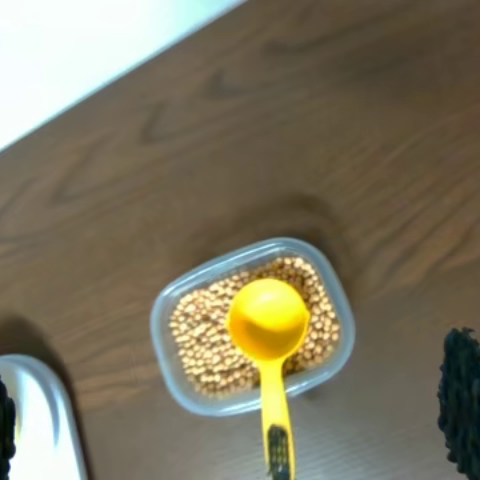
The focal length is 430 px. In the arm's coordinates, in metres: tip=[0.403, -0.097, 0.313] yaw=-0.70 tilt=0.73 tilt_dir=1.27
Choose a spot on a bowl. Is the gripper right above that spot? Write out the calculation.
Bowl: pixel (262, 252)
Spot straight below the gripper: (321, 358)
Gap right in the image ≈ -0.043 m
Gap up in the image ≈ 0.084 m
Image right, in the arm's axes = (cos(yaw), sin(yaw)) = (cos(-0.70), sin(-0.70)) = (0.765, -0.644)
Image up, in the arm's axes = (-sin(yaw), cos(yaw)) = (0.644, 0.765)
Move = gap right × image right + gap up × image up = -0.043 × (0.765, -0.644) + 0.084 × (0.644, 0.765) = (0.021, 0.092) m
Goal = tip + move = (0.403, -0.097) + (0.021, 0.092) = (0.424, -0.005) m
Length of the move = √(0.021² + 0.092²) = 0.094 m
Lined up (within 0.02 m)? 0.094 ≥ 0.02, so no
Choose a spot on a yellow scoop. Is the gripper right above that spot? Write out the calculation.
Yellow scoop: pixel (268, 314)
Spot straight below the gripper: (321, 358)
Gap right in the image ≈ -0.040 m
Gap up in the image ≈ 0.035 m
Image right, in the arm's axes = (cos(yaw), sin(yaw)) = (cos(-0.70), sin(-0.70)) = (0.765, -0.644)
Image up, in the arm's axes = (-sin(yaw), cos(yaw)) = (0.644, 0.765)
Move = gap right × image right + gap up × image up = -0.040 × (0.765, -0.644) + 0.035 × (0.644, 0.765) = (-0.008, 0.053) m
Goal = tip + move = (0.403, -0.097) + (-0.008, 0.053) = (0.395, -0.044) m
Length of the move = √((-0.008)² + 0.053²) = 0.054 m
Lined up (within 0.02 m)? 0.054 ≥ 0.02, so no
